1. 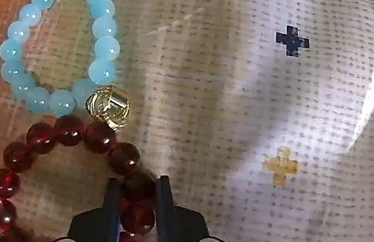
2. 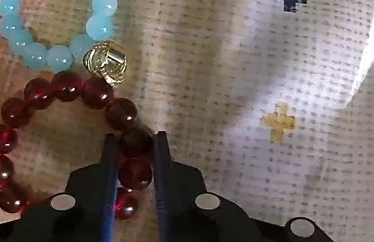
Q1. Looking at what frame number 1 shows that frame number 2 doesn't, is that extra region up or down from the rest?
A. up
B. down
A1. A

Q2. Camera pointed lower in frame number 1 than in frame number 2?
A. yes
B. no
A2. B

